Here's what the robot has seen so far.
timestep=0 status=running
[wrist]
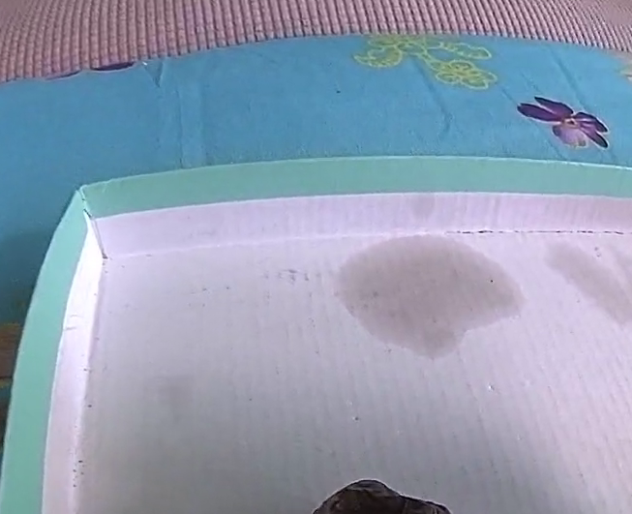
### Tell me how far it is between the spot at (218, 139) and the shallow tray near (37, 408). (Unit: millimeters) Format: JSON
{"answer_mm": 150}

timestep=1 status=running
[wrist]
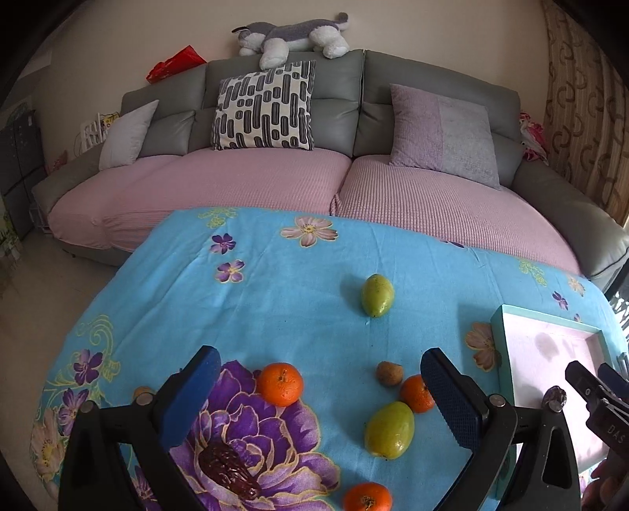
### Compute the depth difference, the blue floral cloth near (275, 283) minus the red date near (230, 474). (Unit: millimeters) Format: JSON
{"answer_mm": 166}

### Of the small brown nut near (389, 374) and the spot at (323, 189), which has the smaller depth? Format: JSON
{"answer": "small brown nut near (389, 374)"}

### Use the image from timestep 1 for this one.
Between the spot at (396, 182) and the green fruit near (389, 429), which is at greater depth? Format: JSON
{"answer": "spot at (396, 182)"}

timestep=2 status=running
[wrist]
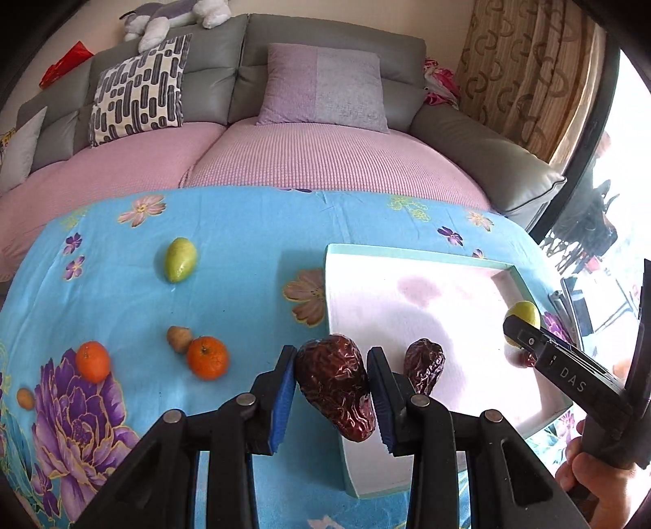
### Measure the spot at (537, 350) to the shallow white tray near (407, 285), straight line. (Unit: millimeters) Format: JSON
{"answer_mm": 178}

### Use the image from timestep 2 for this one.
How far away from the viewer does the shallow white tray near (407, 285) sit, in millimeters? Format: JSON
{"answer_mm": 271}

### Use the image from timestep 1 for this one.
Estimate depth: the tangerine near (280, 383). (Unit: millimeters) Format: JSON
{"answer_mm": 175}

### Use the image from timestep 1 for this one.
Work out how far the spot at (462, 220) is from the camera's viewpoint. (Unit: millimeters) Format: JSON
{"answer_mm": 432}

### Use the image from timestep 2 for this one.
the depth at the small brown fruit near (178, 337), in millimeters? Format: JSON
{"answer_mm": 174}

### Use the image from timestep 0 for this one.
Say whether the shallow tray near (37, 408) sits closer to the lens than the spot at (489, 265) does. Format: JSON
{"answer": true}

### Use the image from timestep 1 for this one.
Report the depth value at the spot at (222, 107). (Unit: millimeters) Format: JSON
{"answer_mm": 663}

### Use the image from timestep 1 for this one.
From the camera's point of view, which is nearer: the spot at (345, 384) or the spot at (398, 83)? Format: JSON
{"answer": "spot at (345, 384)"}

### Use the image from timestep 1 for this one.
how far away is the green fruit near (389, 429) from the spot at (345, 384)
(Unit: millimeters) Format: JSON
{"answer_mm": 65}

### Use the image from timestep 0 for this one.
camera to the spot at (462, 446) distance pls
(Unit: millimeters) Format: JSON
{"answer_mm": 147}

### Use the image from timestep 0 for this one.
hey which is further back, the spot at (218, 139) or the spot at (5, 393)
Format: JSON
{"answer": "spot at (218, 139)"}

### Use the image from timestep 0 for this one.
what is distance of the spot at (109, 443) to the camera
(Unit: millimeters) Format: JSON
{"answer_mm": 146}

